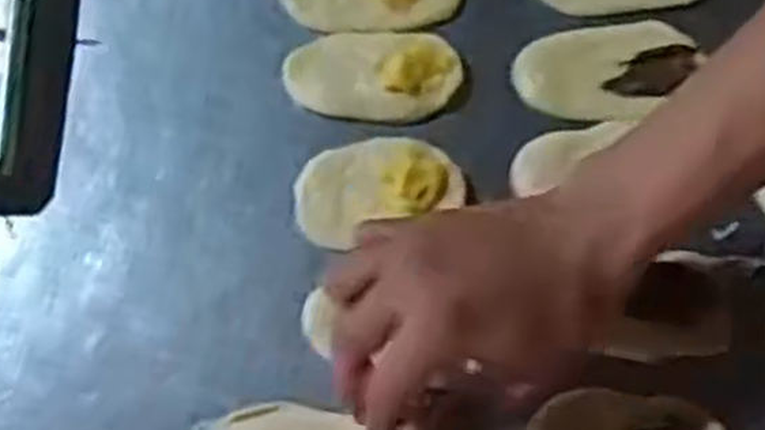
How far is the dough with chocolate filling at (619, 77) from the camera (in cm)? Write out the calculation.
Opposite edges: (510, 81), (704, 56)
True size ≈ 10.3 cm
Size in pixels = √((704 - 510)² + (81 - 56)²) = 196 px
Focal length ≈ 1090 px
Depth = focal length × true size / size in pixels = 1090 × 10.3 / 196 = 57.3 cm
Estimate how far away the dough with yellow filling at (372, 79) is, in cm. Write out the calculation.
Opposite edges: (282, 78), (465, 78)
True size ≈ 9.6 cm
Size in pixels = 465 - 282 = 183 px
Depth = focal length × true size / size in pixels = 1090 × 9.6 / 183 = 57.2 cm
